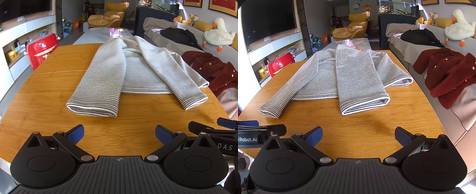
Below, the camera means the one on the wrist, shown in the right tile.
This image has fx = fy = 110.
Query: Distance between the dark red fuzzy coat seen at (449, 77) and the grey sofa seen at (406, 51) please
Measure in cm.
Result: 89 cm
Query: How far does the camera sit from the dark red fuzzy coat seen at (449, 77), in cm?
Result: 41 cm
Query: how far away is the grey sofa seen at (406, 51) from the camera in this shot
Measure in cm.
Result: 115 cm
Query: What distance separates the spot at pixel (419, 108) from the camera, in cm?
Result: 20 cm
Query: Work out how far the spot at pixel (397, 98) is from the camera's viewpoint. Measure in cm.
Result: 22 cm
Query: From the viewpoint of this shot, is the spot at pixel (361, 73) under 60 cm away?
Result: Yes
